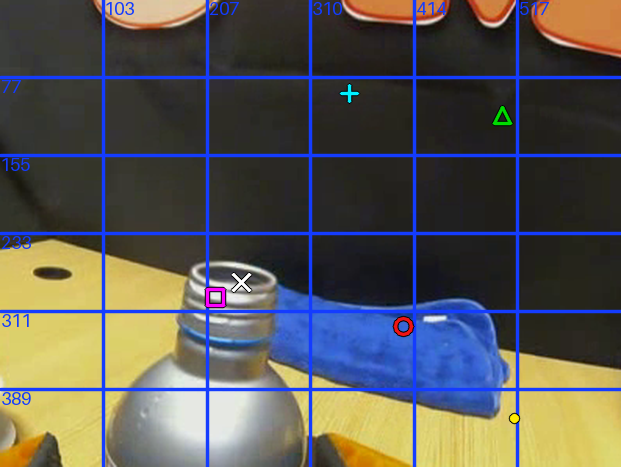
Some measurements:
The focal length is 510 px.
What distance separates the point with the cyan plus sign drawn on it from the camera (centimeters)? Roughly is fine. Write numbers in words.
Fifty-five centimetres.
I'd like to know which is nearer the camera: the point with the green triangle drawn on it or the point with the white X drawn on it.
The point with the white X drawn on it.
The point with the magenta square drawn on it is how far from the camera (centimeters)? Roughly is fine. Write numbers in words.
Twelve centimetres.
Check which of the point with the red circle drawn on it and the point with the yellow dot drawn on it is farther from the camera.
The point with the red circle drawn on it.
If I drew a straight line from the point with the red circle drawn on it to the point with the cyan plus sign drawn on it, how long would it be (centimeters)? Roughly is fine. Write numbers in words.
Thirty centimetres.
